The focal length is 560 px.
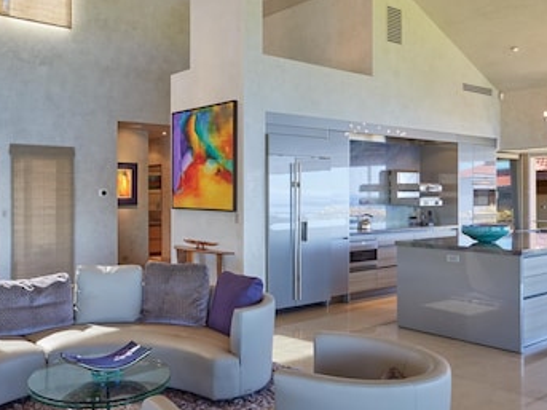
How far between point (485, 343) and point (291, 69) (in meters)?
3.60

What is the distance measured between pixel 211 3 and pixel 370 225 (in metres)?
4.23

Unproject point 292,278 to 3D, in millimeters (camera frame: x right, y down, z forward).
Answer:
(208, 885, 6935)

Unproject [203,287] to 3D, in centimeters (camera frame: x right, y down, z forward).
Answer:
(-59, 69, 464)

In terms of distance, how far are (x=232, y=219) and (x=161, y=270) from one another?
72.2 inches

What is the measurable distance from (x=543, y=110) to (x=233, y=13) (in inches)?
248

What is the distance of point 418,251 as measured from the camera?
6.14 m

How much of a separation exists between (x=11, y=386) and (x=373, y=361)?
92.2 inches

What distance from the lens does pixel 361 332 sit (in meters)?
6.04

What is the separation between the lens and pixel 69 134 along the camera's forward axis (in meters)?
8.09

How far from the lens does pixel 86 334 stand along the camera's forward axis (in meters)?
4.11

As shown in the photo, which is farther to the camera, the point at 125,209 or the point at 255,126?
the point at 125,209

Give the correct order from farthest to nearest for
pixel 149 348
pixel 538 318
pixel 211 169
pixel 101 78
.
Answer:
pixel 101 78, pixel 211 169, pixel 538 318, pixel 149 348

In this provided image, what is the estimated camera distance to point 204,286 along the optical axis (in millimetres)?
4647

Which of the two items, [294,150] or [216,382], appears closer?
[216,382]

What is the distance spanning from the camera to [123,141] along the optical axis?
994 cm

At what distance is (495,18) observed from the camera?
337 inches

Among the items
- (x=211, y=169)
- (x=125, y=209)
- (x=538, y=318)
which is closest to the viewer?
(x=538, y=318)

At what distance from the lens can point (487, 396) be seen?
4300 mm

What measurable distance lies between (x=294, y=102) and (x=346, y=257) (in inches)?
85.6

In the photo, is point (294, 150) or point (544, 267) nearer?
point (544, 267)

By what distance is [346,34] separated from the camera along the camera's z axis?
8.12m

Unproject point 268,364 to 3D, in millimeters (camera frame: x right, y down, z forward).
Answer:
(-48, 1166, 4187)
